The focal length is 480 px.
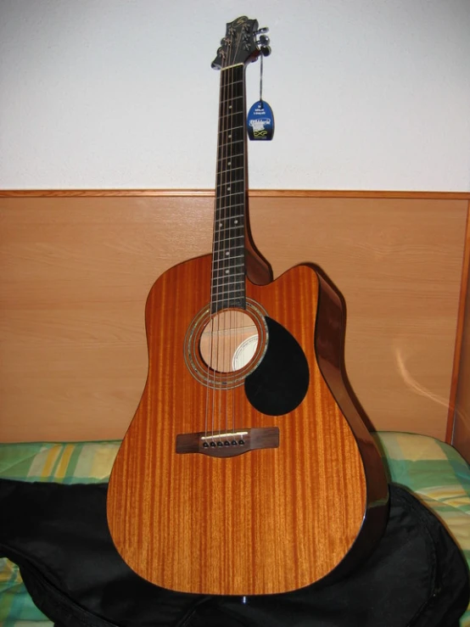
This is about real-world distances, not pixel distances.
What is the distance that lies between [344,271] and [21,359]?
96 centimetres

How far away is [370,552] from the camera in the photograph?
80 centimetres

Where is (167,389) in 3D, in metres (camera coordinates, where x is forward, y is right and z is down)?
(0.91, -0.13, 0.15)

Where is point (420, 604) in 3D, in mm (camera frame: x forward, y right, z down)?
(777, 302, 473)

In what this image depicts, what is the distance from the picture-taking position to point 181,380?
91cm

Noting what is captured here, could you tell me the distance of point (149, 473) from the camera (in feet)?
2.81

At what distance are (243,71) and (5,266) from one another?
2.69ft

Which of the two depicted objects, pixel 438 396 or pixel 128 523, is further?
pixel 438 396

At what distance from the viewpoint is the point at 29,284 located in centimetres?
135

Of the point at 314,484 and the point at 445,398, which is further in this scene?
the point at 445,398

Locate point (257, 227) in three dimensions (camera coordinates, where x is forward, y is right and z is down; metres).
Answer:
(1.32, 0.06, -0.24)

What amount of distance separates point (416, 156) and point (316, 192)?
30 cm

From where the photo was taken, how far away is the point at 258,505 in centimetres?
77

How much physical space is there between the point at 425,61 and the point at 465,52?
107 millimetres

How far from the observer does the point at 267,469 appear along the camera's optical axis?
79 cm

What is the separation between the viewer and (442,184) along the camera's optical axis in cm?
132

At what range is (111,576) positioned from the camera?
892mm

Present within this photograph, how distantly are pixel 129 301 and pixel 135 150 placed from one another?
1.37ft

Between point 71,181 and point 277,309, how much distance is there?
0.77 m

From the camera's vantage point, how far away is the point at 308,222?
4.33 ft

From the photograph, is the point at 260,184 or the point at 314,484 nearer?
the point at 314,484
